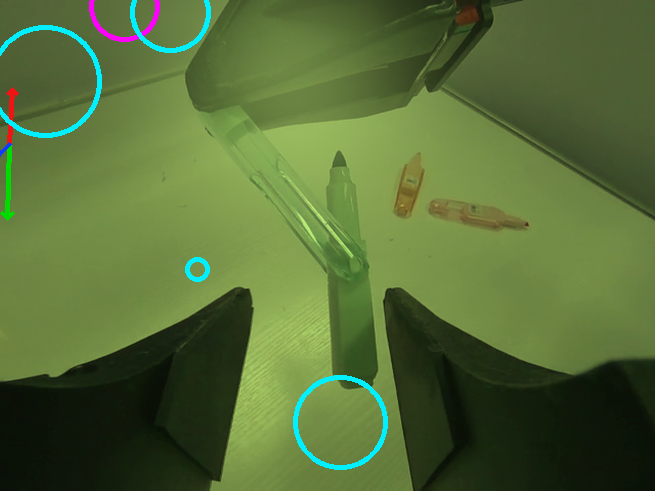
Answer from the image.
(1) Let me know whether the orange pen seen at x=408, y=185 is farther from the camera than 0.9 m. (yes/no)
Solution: no
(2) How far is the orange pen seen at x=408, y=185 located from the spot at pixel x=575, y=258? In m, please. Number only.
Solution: 0.205
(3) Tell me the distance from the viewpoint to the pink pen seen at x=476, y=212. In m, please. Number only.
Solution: 0.460
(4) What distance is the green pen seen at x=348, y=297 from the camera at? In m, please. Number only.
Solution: 0.129
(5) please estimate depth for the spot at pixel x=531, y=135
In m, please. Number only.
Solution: 0.641
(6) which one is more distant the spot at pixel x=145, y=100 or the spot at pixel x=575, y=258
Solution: spot at pixel x=145, y=100
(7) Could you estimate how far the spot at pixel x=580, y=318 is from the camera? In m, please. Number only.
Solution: 0.398
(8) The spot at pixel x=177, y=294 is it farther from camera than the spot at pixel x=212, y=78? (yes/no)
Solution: yes
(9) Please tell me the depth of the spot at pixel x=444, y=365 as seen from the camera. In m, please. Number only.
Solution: 0.076
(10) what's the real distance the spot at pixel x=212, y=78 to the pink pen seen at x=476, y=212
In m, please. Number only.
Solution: 0.398
